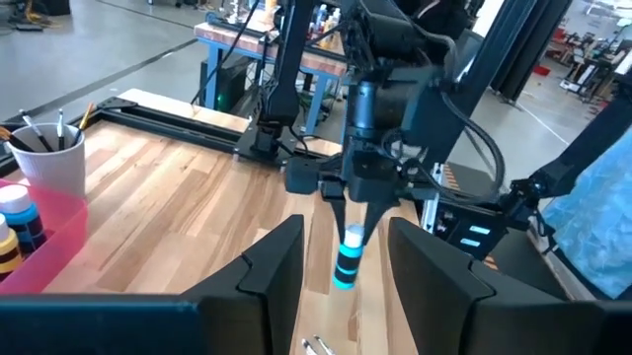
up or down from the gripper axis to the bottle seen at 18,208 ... down
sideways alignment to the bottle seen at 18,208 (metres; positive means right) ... -0.354
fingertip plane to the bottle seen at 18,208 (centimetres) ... 23.1
